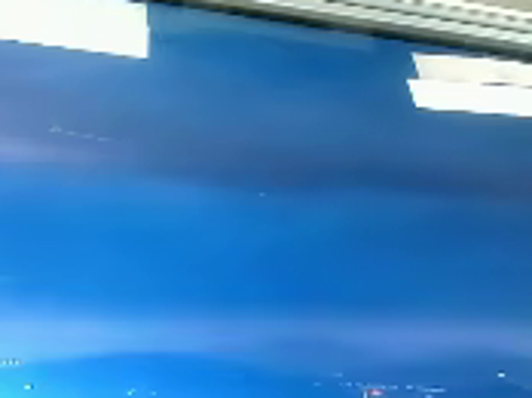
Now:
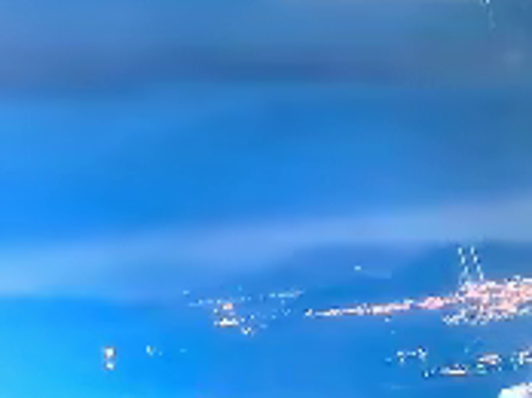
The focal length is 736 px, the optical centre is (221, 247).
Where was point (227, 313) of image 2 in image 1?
out of view
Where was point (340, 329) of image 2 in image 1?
out of view
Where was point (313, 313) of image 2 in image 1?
out of view
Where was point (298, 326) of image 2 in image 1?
out of view
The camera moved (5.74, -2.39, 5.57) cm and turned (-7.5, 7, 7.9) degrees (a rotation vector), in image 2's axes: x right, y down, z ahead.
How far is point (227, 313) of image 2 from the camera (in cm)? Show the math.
In image 1: out of view, so can't triangulate
Depth ≈ 56.2 cm
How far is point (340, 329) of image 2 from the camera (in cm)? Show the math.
In image 1: out of view, so can't triangulate
Depth ≈ 58.2 cm
